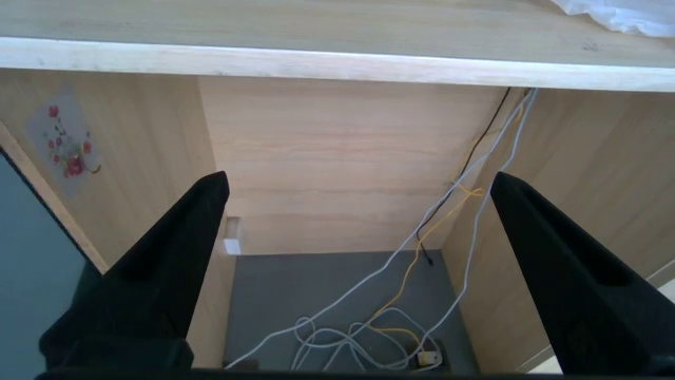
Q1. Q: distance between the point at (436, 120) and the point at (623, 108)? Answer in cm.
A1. 37.0 centimeters.

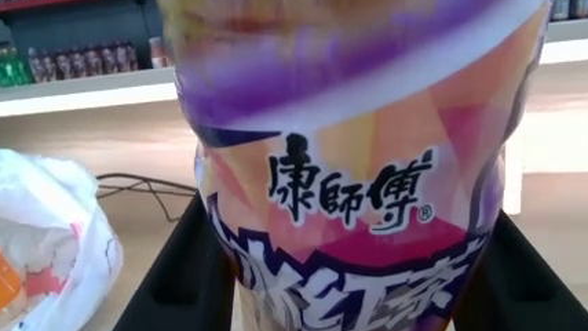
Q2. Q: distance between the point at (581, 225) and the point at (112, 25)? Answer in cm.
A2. 202.4 centimeters.

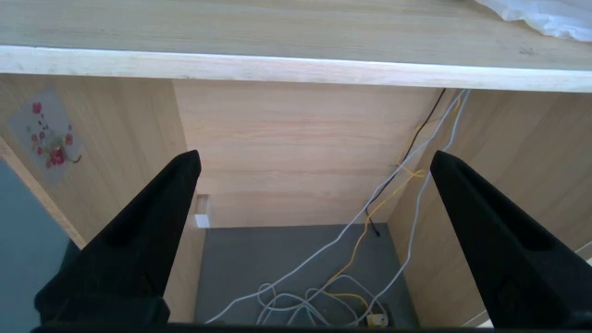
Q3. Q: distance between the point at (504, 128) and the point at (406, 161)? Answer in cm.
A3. 34.1 centimeters.

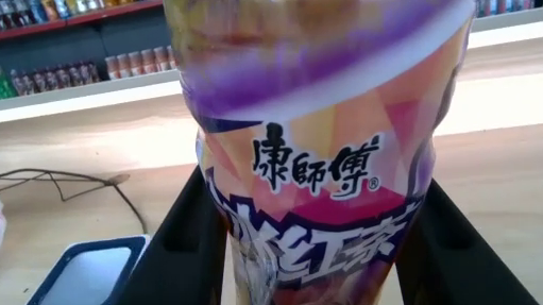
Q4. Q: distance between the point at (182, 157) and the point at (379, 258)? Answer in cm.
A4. 60.5 centimeters.

